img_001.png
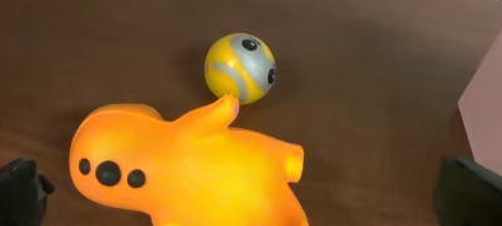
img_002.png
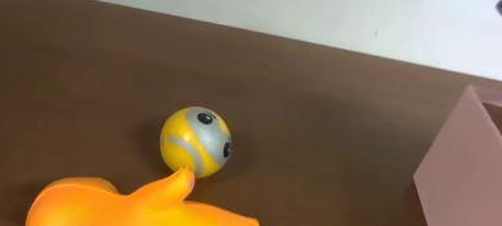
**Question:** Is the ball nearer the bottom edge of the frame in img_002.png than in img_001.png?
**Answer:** yes

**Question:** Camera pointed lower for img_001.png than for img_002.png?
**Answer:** yes

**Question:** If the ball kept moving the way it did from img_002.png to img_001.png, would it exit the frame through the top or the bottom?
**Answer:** the top

